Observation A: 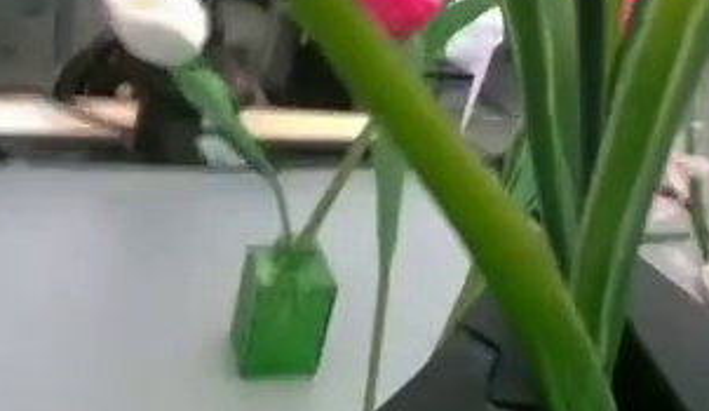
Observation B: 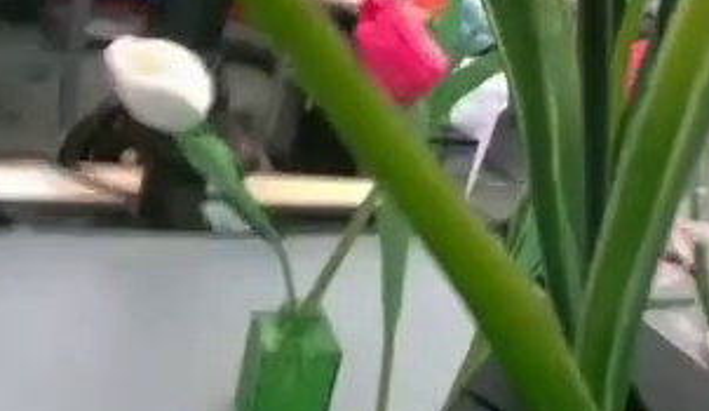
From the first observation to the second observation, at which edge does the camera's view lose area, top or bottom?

Bottom.

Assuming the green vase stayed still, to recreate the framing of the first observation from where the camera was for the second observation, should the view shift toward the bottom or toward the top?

Toward the bottom.

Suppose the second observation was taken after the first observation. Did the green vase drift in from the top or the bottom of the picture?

The top.

